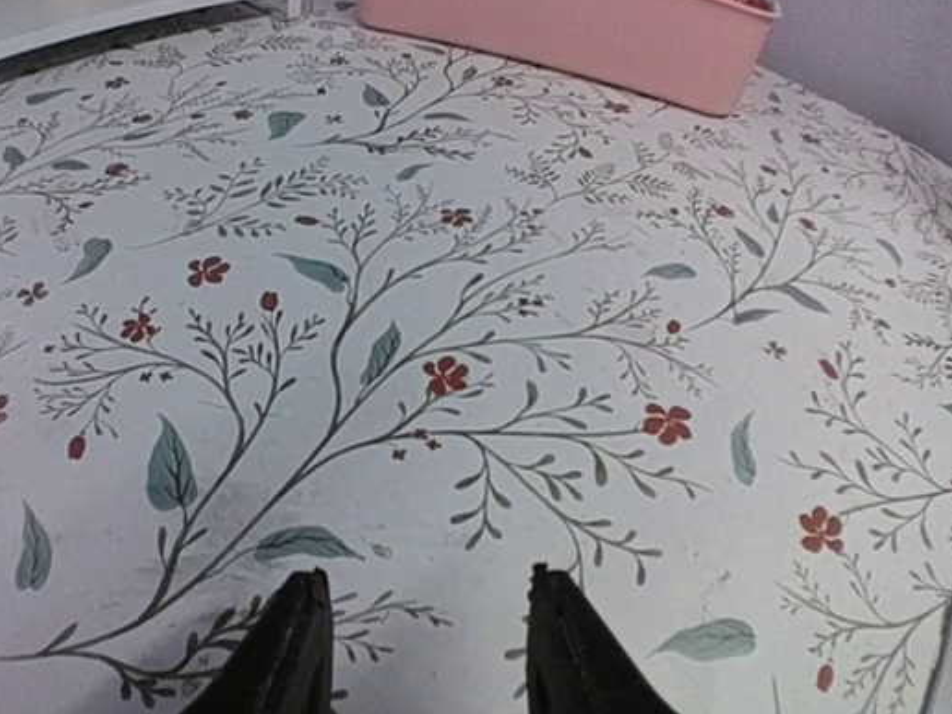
Which direction, up or down in its own view, must the hand go to point right at the pink divided tray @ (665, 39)?
Up
Report the distance the pink divided tray lies ahead of the fingertips along the gripper's heading. Measure in cm.
Around 34.1 cm
Which way, and how far, should the hand shift sideways to be centered on the pink divided tray in cm?
Right by 15.3 cm
